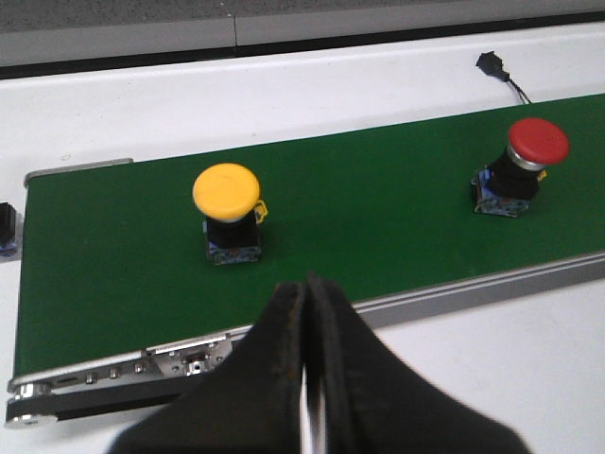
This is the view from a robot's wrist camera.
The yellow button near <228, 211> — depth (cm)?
Maybe 26.4 cm.

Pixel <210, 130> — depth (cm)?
Maybe 47.0 cm.

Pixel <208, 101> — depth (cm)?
Maybe 49.0 cm.

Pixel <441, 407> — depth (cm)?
Maybe 6.6 cm.

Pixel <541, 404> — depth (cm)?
Maybe 35.0 cm.

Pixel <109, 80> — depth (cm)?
Maybe 49.5 cm.

